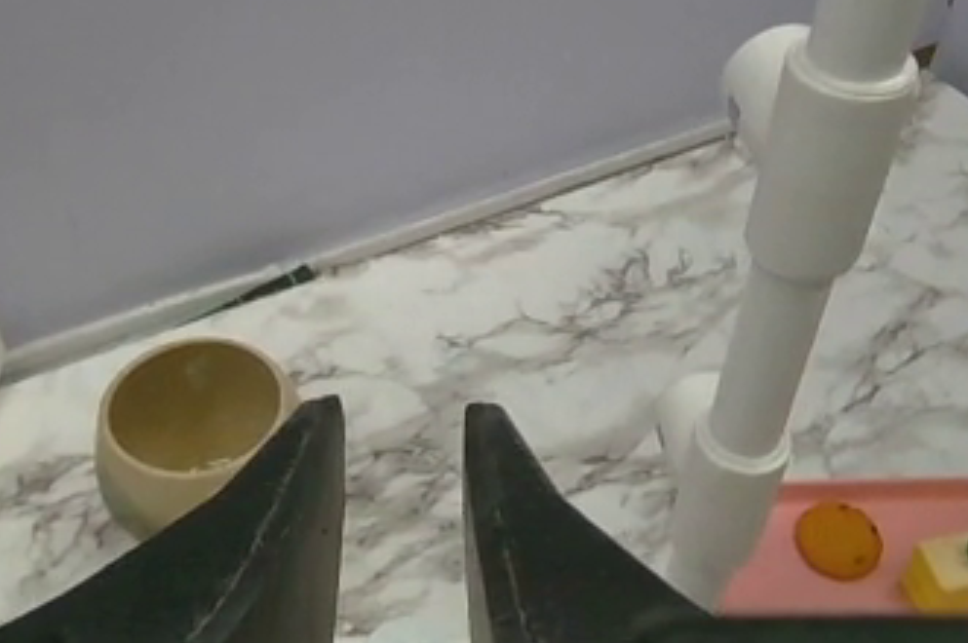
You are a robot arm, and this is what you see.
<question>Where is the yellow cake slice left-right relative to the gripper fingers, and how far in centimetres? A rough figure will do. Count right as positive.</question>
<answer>+23</answer>
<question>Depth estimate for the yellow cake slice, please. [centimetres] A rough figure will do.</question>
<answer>51</answer>
